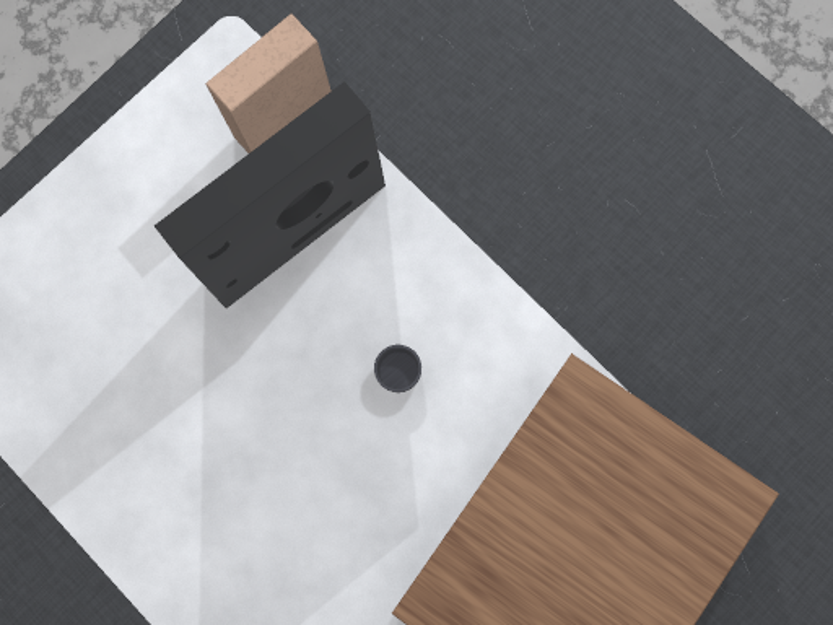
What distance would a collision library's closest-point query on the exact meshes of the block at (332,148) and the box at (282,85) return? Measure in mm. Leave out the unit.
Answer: 43
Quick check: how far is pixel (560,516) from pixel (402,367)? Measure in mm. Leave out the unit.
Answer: 147
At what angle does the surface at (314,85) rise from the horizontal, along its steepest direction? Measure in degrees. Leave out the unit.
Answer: 90
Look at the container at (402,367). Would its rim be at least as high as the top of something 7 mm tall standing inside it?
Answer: Yes.
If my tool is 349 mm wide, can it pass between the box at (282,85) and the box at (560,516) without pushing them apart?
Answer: No.
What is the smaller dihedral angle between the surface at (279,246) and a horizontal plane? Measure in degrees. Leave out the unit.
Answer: 90
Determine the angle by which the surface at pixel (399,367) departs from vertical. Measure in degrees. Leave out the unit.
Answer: 90
